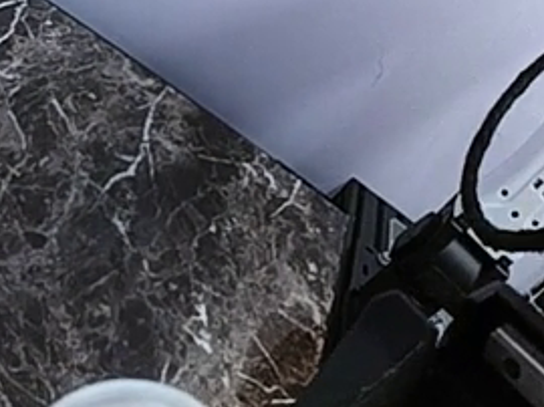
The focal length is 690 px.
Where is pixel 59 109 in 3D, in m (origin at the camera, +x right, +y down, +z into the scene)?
(-0.180, -0.080, 0.565)

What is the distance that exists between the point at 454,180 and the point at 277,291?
0.995 feet

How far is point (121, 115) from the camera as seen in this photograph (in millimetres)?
614

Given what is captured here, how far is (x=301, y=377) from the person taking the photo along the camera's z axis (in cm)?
53.4

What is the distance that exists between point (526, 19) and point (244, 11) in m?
0.301

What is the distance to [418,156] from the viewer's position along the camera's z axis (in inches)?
30.56

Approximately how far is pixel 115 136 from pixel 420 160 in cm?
36.0

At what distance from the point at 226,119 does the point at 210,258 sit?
277 millimetres

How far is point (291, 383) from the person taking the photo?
1.714ft

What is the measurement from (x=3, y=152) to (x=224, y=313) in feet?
0.687

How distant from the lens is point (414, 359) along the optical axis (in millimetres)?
167

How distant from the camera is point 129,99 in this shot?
25.27 inches

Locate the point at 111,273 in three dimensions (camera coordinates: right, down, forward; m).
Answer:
(-0.113, 0.050, 0.482)

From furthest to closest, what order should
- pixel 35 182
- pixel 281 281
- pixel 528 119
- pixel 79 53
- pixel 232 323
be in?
pixel 528 119, pixel 79 53, pixel 281 281, pixel 232 323, pixel 35 182

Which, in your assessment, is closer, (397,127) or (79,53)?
(79,53)

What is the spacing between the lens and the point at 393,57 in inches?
28.43

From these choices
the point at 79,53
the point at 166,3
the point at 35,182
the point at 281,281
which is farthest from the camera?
the point at 166,3

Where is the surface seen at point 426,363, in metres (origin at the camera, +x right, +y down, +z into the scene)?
(0.040, 0.040, 0.170)

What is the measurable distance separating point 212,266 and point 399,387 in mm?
397

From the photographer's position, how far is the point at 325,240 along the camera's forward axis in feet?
2.250

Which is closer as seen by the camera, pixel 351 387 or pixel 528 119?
pixel 351 387

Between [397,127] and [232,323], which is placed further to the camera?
[397,127]

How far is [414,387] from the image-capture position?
0.168m
